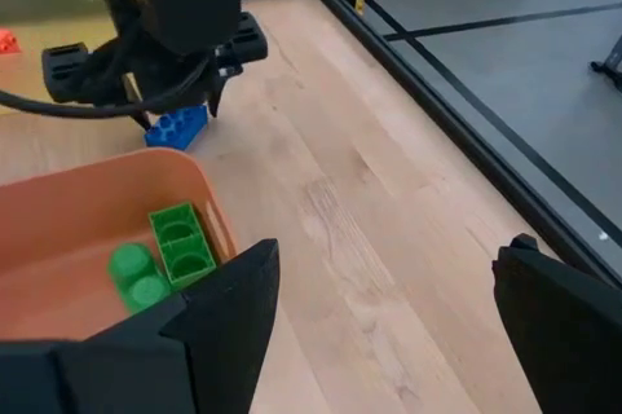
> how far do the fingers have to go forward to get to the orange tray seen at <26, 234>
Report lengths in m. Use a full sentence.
In the pointing direction, the distance still to close between the jaws and the orange tray seen at <26, 234> is 0.162 metres.
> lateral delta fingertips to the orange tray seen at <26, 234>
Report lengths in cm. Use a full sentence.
The lateral move that lines the hand up with the orange tray seen at <26, 234> is 23.2 centimetres left.
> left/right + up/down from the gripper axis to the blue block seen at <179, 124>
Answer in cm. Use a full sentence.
To center the blue block seen at <179, 124> on the tool axis, the gripper moves 16.9 centimetres left and 3.4 centimetres down.
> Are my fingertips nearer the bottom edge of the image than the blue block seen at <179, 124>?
Yes.
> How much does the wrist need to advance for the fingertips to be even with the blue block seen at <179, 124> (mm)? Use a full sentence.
Along the gripper's pointing direction, the blue block seen at <179, 124> lies ahead of the fingertips by 303 millimetres.
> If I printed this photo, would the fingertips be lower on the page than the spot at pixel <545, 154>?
Yes.
